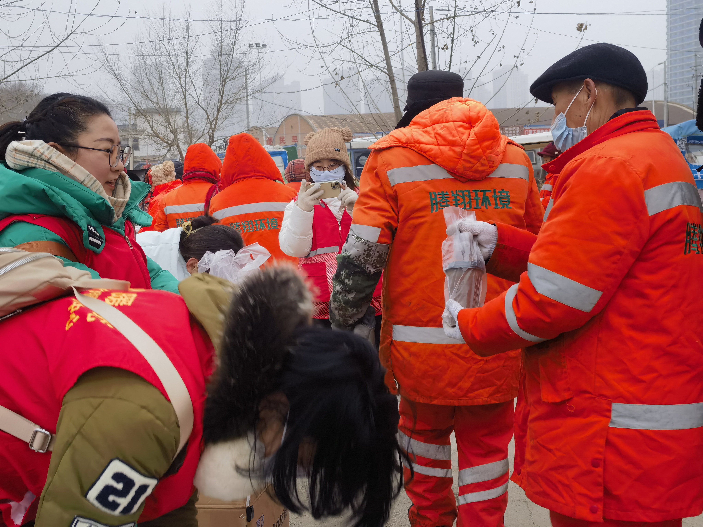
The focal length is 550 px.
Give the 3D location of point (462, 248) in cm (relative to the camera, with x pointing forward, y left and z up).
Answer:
(196, -40, 5)

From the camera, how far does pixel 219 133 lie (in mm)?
20672

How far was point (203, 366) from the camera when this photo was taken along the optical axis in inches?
47.0

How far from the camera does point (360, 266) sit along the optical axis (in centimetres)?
245

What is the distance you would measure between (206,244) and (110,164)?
3.99 feet

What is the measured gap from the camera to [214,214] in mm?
4250

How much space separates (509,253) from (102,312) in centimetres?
146

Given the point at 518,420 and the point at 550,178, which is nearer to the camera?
the point at 518,420

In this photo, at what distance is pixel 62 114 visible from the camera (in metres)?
1.91

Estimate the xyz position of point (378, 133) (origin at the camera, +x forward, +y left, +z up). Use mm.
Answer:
(12656, -629, 2989)

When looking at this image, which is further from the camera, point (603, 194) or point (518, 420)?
point (518, 420)

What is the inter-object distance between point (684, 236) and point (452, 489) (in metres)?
2.08

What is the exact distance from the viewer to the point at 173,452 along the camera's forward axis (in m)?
1.06

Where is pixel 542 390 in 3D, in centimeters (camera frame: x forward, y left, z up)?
(173, -60, -40)

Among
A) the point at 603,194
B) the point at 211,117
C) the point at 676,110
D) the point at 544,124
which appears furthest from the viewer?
the point at 676,110

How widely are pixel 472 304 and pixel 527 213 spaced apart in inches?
33.0

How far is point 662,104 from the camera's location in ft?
134

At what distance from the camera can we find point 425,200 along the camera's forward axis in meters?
2.37

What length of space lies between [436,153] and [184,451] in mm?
1646

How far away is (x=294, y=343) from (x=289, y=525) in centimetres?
192

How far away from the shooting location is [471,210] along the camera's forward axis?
94.3 inches

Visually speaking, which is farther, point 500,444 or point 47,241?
point 500,444

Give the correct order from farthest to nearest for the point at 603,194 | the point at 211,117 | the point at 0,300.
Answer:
the point at 211,117
the point at 603,194
the point at 0,300
